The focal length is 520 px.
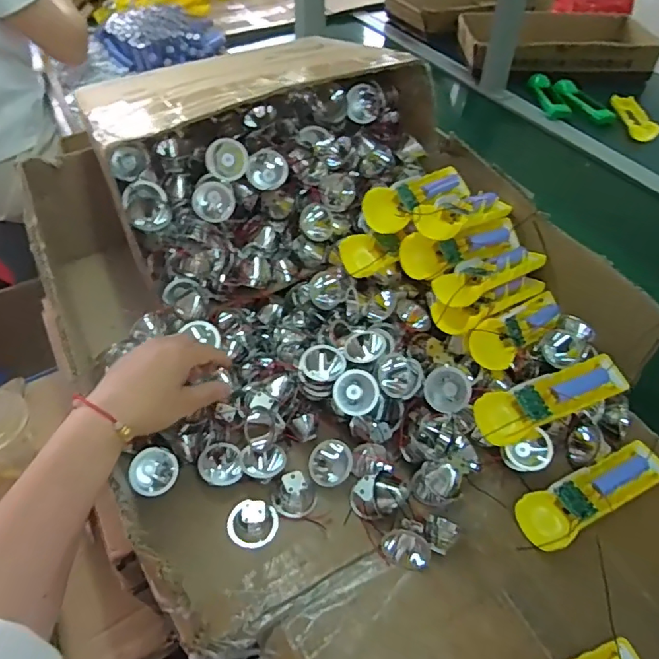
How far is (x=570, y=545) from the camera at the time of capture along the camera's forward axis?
0.447 m

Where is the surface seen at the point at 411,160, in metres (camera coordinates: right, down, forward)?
(0.095, -0.194, 0.601)

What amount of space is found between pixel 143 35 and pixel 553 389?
108.0cm

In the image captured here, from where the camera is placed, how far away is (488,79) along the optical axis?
3.289 feet

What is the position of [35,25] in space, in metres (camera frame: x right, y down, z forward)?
(-0.527, -0.545, 0.937)

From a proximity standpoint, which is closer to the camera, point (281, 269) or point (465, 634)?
point (465, 634)

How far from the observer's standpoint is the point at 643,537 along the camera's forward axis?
539 mm

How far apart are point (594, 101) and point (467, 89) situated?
0.266m

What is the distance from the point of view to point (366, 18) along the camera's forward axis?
1.280 m

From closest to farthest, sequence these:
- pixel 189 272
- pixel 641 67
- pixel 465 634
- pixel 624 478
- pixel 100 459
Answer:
pixel 100 459, pixel 465 634, pixel 624 478, pixel 189 272, pixel 641 67

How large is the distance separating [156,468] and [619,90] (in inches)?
39.58

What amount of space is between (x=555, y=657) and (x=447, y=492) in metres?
0.144

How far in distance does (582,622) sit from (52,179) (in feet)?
2.416

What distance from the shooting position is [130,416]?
0.383 m

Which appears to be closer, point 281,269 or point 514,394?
point 514,394

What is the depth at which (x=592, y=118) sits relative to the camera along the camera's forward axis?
90.2 cm

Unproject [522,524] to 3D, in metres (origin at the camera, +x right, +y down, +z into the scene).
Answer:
(0.177, 0.179, 0.479)

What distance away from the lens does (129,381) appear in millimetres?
397

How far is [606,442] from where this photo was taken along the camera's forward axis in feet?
1.720

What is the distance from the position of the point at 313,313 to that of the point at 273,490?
213 mm

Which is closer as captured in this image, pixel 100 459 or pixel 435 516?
pixel 100 459

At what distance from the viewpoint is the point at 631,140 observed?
0.881 m

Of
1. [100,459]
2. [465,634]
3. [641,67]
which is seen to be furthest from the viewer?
[641,67]
